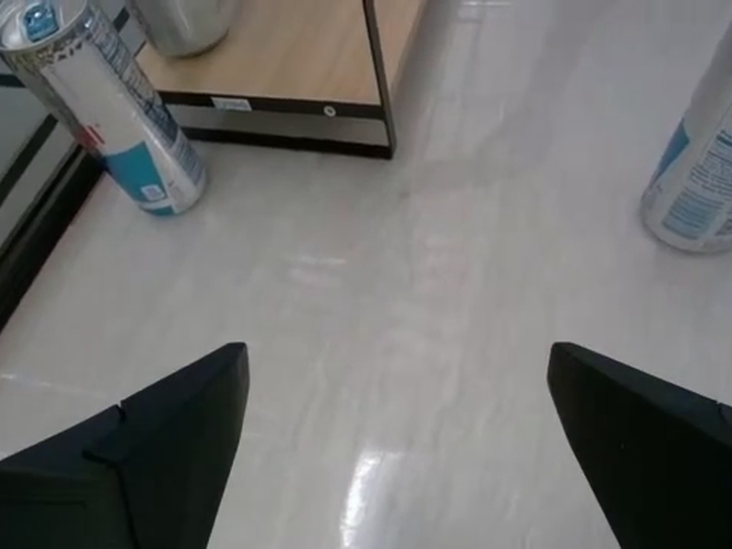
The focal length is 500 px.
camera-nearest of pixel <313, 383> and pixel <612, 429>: pixel <612, 429>
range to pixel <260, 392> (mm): 273
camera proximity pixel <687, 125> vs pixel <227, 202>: pixel <687, 125>
